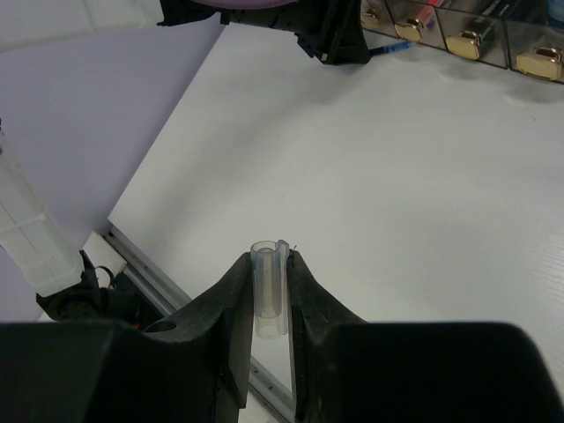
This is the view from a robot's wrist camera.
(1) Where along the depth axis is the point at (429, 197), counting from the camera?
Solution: Depth: 13.9 in.
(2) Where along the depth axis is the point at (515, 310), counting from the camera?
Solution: Depth: 10.8 in.
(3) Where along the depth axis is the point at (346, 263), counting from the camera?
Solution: Depth: 14.8 in.
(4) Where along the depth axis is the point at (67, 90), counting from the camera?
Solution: Depth: 25.5 in.
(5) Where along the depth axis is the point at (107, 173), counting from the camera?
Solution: Depth: 29.2 in.
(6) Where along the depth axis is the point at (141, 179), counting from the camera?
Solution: Depth: 28.3 in.
